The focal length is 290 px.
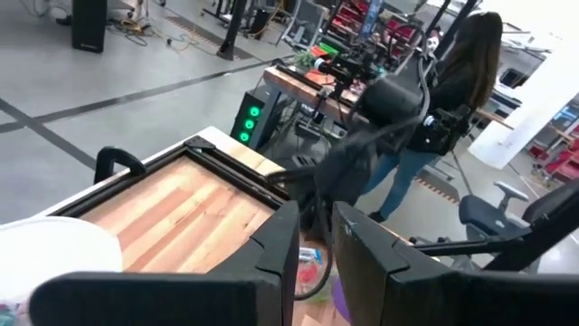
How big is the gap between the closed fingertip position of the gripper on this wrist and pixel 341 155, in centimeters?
23.5

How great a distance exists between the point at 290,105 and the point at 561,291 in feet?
9.357

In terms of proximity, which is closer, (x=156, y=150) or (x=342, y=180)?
(x=342, y=180)

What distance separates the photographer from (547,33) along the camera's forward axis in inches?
156.85

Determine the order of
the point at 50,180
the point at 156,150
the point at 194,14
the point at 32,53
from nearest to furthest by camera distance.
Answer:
1. the point at 50,180
2. the point at 156,150
3. the point at 32,53
4. the point at 194,14

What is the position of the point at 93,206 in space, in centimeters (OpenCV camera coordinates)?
(-34.3, 7.0, 50.3)

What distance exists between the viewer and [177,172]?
0.666 meters

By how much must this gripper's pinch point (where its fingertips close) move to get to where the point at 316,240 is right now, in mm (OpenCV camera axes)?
(47, 154, 566)

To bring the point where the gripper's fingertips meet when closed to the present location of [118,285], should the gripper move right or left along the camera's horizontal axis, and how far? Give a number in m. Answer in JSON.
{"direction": "left", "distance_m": 0.031}

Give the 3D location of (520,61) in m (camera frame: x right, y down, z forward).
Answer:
(3.385, -1.537, 4.273)

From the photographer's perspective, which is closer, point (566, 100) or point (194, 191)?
point (194, 191)

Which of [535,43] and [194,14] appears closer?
[535,43]

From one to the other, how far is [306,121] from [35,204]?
2.134 metres

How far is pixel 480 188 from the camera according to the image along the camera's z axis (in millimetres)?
3954

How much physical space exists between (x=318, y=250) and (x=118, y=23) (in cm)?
430.3

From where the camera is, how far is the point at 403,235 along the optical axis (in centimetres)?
242.2

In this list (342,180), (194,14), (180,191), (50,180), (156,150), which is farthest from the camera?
(194,14)

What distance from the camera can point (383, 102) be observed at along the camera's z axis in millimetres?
366

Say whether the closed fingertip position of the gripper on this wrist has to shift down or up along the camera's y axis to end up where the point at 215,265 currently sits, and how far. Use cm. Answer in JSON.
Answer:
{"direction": "down", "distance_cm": 15.8}

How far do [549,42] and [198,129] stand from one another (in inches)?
190.70

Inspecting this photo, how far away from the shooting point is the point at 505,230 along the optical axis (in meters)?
1.947

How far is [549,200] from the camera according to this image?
2017 millimetres

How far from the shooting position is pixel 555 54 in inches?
156.73

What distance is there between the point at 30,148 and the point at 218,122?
141.8 cm

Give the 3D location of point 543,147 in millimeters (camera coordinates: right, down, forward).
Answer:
(4342, -313, 4989)

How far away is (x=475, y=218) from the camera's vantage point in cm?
195.0
